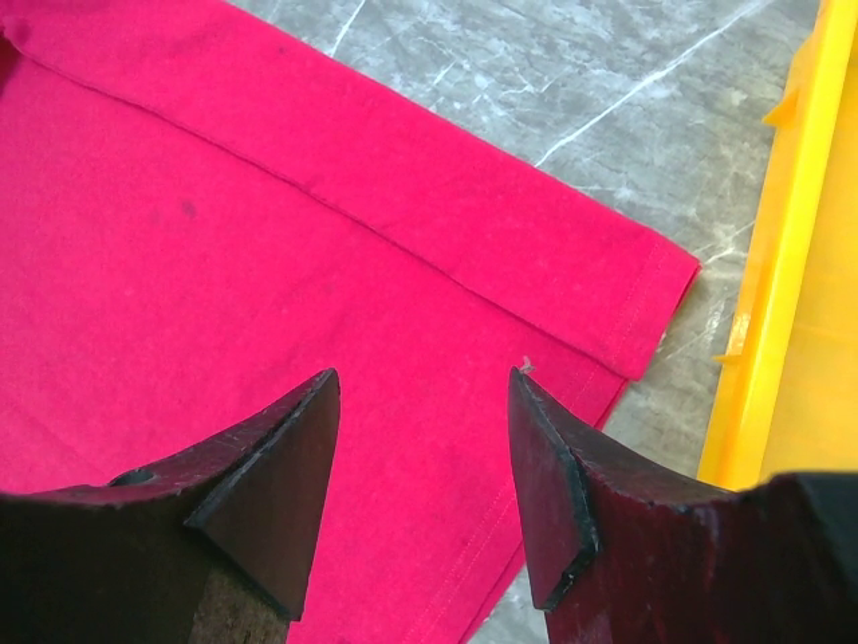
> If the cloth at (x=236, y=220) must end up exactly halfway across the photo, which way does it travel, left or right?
right
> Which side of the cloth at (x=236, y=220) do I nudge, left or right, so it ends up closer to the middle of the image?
left
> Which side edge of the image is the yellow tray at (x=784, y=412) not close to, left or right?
left
